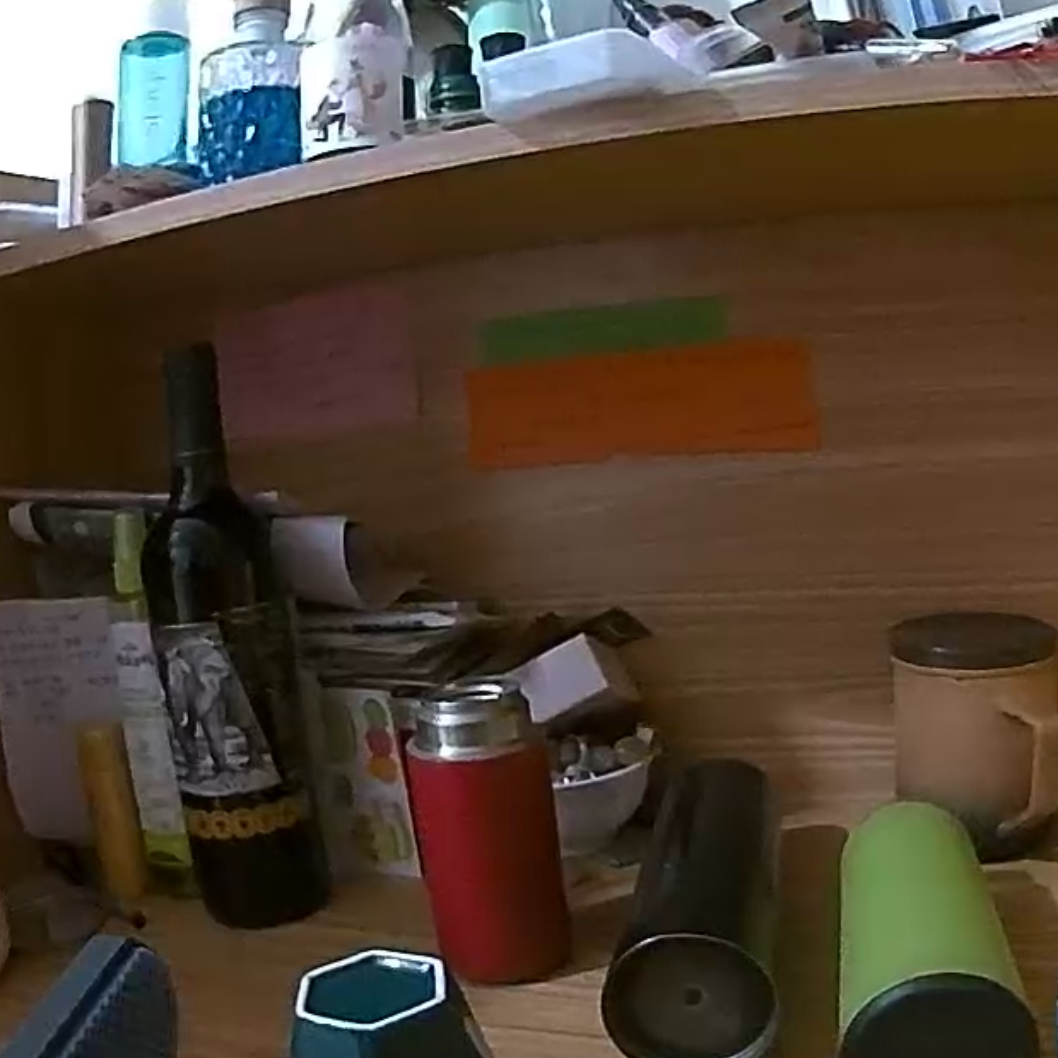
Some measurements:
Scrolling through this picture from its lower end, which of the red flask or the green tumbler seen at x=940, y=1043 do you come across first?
the green tumbler
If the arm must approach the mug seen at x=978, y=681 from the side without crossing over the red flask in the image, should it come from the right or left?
right
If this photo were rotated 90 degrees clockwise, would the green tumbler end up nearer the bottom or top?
bottom
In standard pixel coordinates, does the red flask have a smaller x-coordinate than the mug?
yes
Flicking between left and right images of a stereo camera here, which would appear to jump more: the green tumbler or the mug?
the green tumbler
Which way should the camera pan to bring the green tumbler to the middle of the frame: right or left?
right
